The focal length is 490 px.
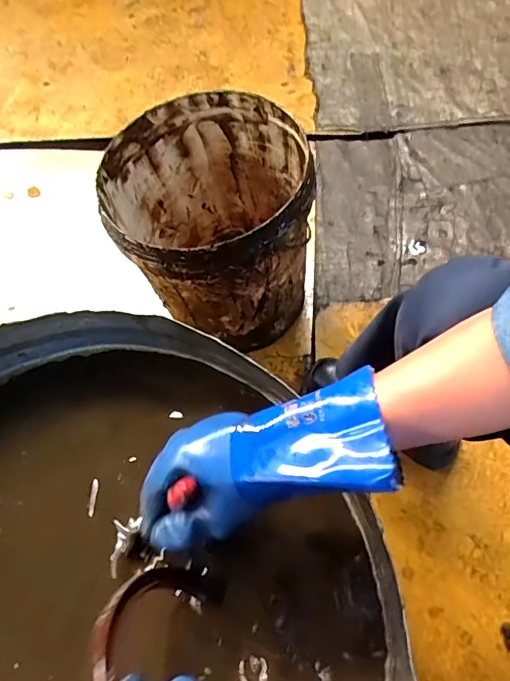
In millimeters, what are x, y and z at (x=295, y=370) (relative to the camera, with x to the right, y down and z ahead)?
(69, 51, 832)

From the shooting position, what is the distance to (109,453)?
510mm

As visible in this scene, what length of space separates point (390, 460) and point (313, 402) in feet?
0.235

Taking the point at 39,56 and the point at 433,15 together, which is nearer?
the point at 433,15

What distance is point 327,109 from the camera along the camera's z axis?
1.033m

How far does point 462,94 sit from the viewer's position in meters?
0.954

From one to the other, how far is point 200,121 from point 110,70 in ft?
1.988

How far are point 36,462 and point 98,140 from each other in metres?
0.798

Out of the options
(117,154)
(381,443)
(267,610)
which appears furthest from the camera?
(117,154)

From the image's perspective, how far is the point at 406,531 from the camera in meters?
0.722

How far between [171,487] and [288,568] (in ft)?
0.538

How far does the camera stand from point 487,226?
0.892m

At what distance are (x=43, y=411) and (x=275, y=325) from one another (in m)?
0.404

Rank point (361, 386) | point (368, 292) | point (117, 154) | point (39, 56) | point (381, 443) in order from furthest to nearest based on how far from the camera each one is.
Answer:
point (39, 56), point (368, 292), point (117, 154), point (361, 386), point (381, 443)

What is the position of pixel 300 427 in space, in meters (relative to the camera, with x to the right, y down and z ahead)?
(0.033, 0.062, 0.348)

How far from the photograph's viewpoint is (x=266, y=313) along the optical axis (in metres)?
0.776

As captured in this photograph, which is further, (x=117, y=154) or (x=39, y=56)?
(x=39, y=56)

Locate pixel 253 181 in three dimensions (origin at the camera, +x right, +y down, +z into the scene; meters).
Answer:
(-0.003, -0.271, 0.827)

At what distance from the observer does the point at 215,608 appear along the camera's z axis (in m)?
0.429

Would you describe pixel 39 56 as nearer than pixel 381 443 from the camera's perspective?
No

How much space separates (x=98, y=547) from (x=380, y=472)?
11.83 inches

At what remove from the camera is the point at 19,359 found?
1.802 feet

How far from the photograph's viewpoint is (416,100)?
987mm
